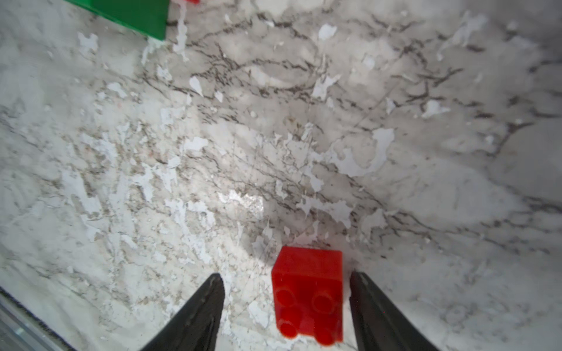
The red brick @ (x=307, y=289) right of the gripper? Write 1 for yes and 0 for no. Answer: 1
